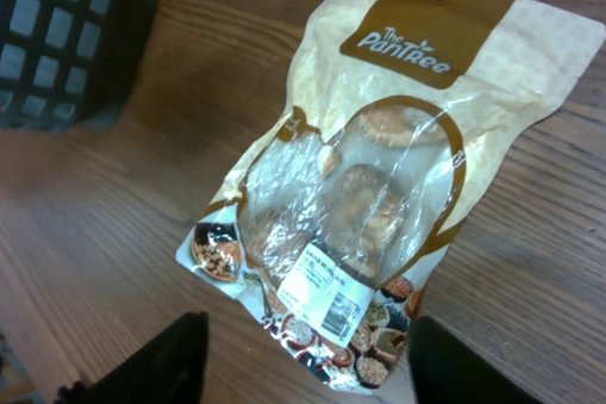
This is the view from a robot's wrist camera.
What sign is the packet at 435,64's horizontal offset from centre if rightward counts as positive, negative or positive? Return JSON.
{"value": "positive"}

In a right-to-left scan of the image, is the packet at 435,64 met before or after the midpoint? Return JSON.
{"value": "before"}

